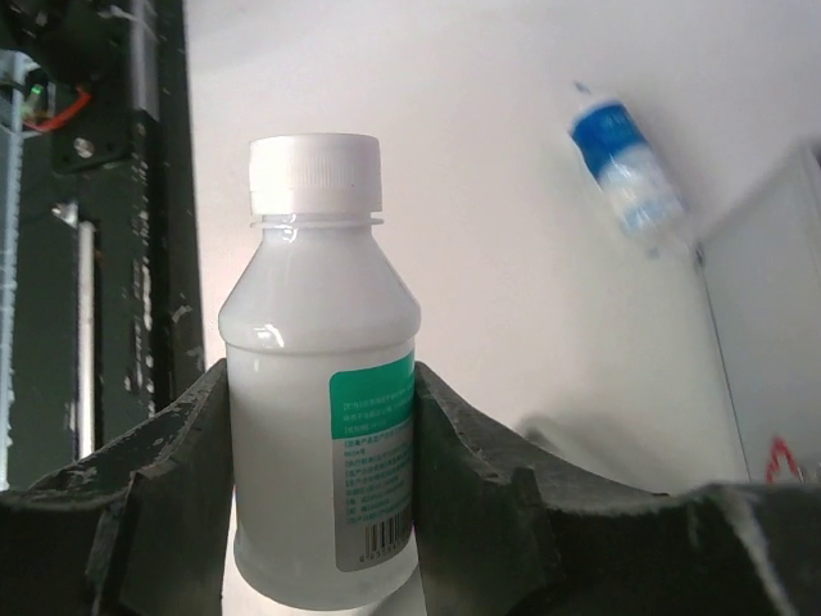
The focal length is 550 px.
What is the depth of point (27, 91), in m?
0.475
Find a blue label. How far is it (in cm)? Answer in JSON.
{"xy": [603, 134], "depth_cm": 30.9}
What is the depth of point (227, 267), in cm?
38.8
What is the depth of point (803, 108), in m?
0.312
